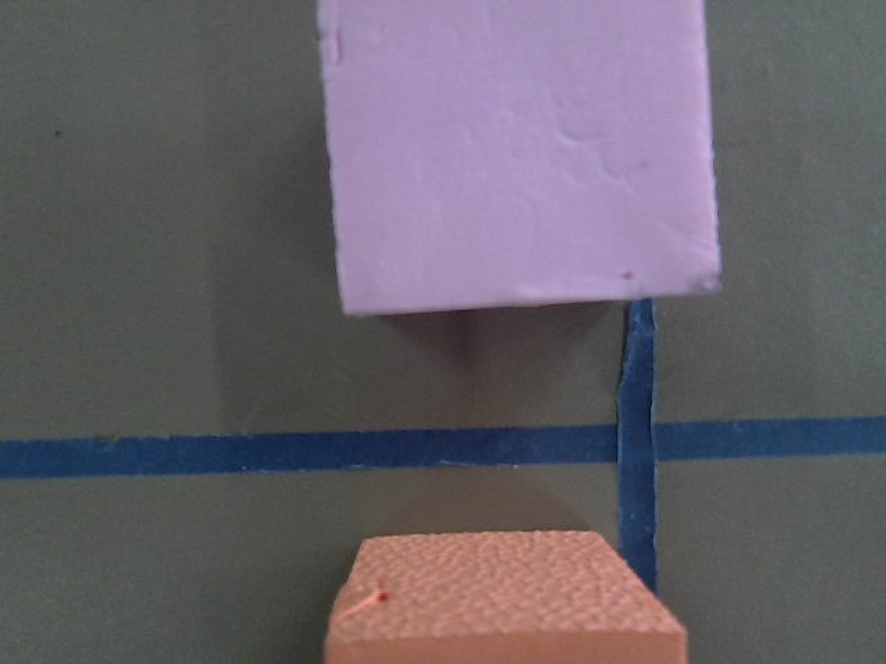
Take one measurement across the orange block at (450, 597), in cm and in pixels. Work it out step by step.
Real span ~ 6.1 cm
Edge pixels: (337, 597), (656, 597)
Apparent span = 656 - 337 = 319 px
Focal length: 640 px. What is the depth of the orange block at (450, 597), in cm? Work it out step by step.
Depth = focal length * real span / apparent span = 640 * 6.1 / 319 = 12.2 cm
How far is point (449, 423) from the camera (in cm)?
16.2
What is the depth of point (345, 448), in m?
0.16
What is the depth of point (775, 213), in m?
0.16
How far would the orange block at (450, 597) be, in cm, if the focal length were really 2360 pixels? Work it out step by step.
Depth = focal length * real span / apparent span = 2360 * 6.1 / 319 = 45.1 cm
